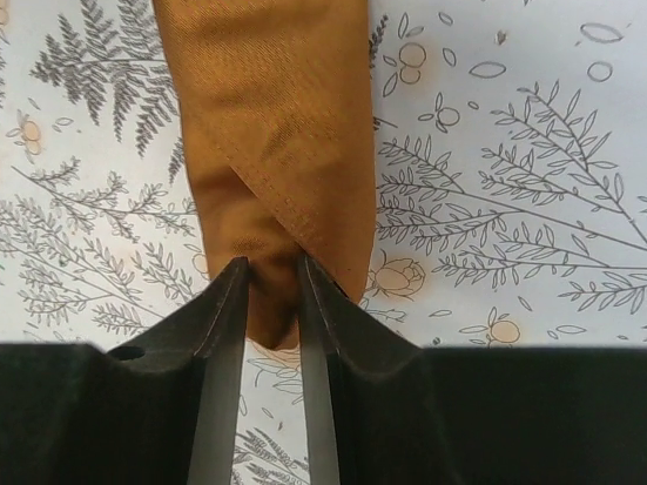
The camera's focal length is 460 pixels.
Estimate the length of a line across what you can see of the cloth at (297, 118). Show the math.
True span ≈ 6.4 cm
Endpoints: (183, 139), (370, 106)
Apparent span = √((370 − 183)² + (139 − 106)²) = 190 px
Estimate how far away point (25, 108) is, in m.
0.218
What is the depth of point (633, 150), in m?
0.143
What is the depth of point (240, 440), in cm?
24.1
